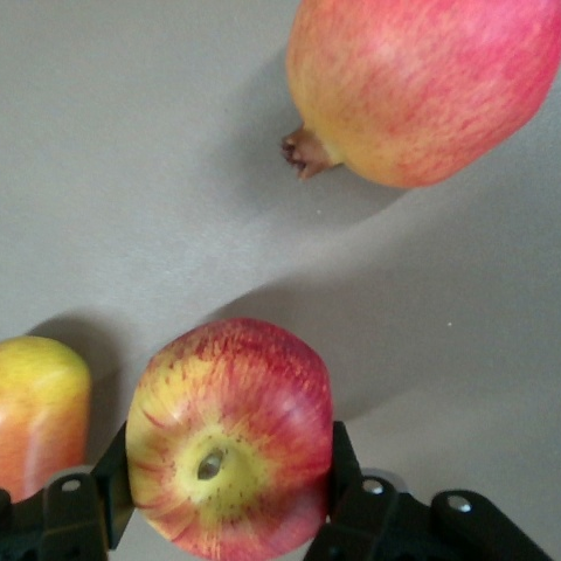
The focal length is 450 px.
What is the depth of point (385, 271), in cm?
18.7
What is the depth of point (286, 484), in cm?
12.2
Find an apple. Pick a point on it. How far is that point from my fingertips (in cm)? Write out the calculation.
Where the fingertips would meet: pixel (233, 456), depth: about 16.4 cm
Apple: pixel (230, 423), depth: about 12.0 cm
Ahead = object depth - fingertip depth = 12.0 - 16.4 = -4.4 cm
Right of the fingertips: about 0.2 cm
Down from the fingertips: about -2.6 cm
Total distance = sqrt(ahead^2 + right^2 + down^2) = sqrt((-4.4)^2 + 0.2^2 + (-2.6)^2) = 5.1 cm
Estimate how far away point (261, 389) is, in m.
0.121
